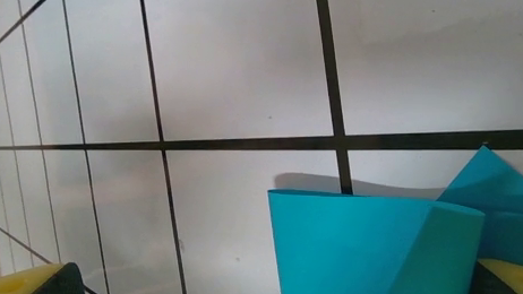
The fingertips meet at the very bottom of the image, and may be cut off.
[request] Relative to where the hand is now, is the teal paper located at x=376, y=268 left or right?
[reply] Right.
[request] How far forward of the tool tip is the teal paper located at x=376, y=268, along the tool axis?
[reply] 1.5 centimetres.
